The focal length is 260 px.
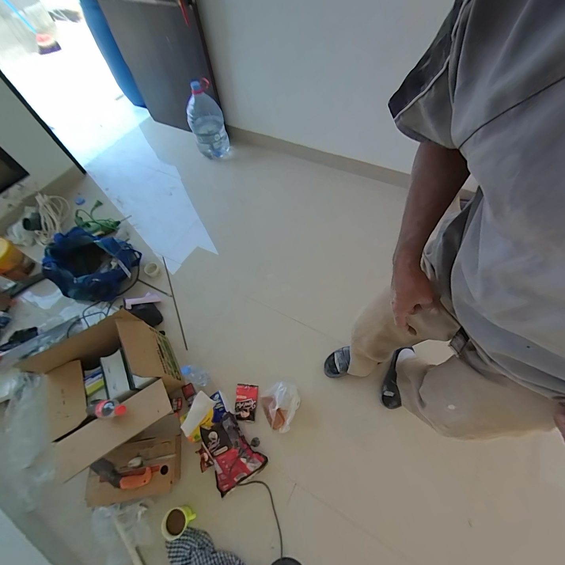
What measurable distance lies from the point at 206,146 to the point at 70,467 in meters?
1.834

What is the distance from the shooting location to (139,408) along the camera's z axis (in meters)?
0.930

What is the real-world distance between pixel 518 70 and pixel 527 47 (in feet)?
0.039

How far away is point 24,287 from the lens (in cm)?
147.0

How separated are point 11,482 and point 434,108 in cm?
170.3

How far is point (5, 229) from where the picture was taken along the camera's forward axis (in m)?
1.636

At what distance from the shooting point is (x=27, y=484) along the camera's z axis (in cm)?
98.1

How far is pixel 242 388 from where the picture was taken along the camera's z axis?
45.00 inches

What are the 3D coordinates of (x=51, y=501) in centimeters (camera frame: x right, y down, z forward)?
(-85.8, 81.1, 95.4)

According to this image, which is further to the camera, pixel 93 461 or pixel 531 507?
pixel 531 507

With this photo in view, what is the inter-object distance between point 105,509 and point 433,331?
123.0 cm

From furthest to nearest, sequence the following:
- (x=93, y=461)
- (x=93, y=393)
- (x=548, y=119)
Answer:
(x=93, y=393) > (x=93, y=461) > (x=548, y=119)

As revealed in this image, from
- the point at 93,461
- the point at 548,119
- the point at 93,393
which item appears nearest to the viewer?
the point at 548,119

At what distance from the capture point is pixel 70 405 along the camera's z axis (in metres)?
0.947

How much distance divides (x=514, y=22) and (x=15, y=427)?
1703 millimetres

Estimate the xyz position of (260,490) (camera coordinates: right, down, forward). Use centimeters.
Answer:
(-8.3, 78.1, 96.9)

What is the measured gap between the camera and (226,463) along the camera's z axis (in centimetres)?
93.2

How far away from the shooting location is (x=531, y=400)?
48.3 centimetres

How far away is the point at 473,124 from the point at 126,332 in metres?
1.127

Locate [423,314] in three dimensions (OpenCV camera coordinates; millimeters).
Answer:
(311, 70, 566)

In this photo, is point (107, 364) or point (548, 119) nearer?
point (548, 119)

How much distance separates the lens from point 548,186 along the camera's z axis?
179 mm
